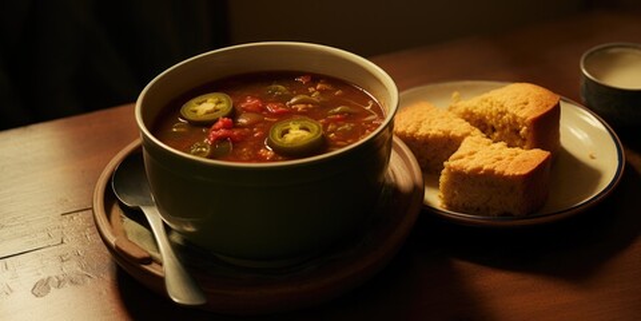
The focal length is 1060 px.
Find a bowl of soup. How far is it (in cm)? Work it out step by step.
Position in the image: (269, 149)
Edge pixels: (146, 162), (391, 133)
Size in the image = sqrt((391 - 146)^2 + (162 - 133)^2) = 247 px
Real size: about 14.2 cm
Distance from the camera = focal length * real size / size in the image = 1060 * 14.2 / 247 = 60.9 cm
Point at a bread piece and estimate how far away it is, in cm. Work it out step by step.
Position in the image: (494, 178)
Edge pixels: (440, 179), (549, 178)
Size in the image = sqrt((549 - 440)^2 + (179 - 178)^2) = 109 px
Real size: about 6.9 cm
Distance from the camera = focal length * real size / size in the image = 1060 * 6.9 / 109 = 67.1 cm
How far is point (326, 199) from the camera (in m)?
0.58
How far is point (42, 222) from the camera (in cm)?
69.7
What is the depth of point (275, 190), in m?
0.57
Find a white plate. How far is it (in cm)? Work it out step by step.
Position in the image: (569, 169)
Edge pixels: (401, 107), (620, 177)
Size in the image = sqrt((620 - 401)^2 + (177 - 107)^2) = 230 px
Real size: about 15.6 cm
Distance from the camera = focal length * real size / size in the image = 1060 * 15.6 / 230 = 71.9 cm
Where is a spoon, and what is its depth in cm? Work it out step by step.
Position in the image: (144, 201)
Edge pixels: (123, 159), (191, 304)
Size in the image = sqrt((191 - 123)^2 + (304 - 159)^2) = 160 px
Real size: about 9.8 cm
Distance from the camera = focal length * real size / size in the image = 1060 * 9.8 / 160 = 64.9 cm
